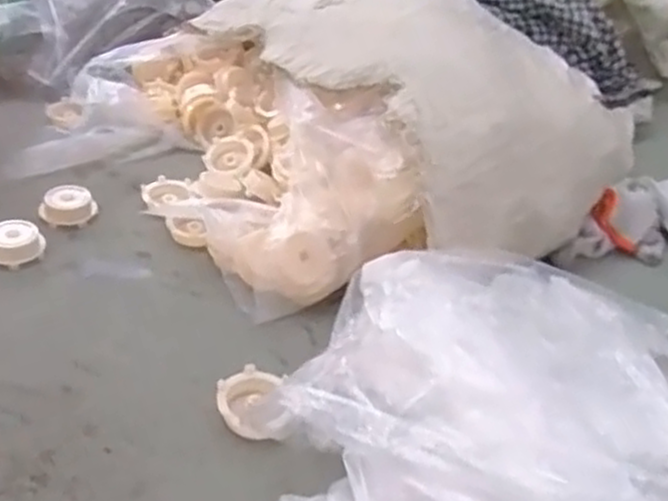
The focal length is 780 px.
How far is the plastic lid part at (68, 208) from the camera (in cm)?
76.9
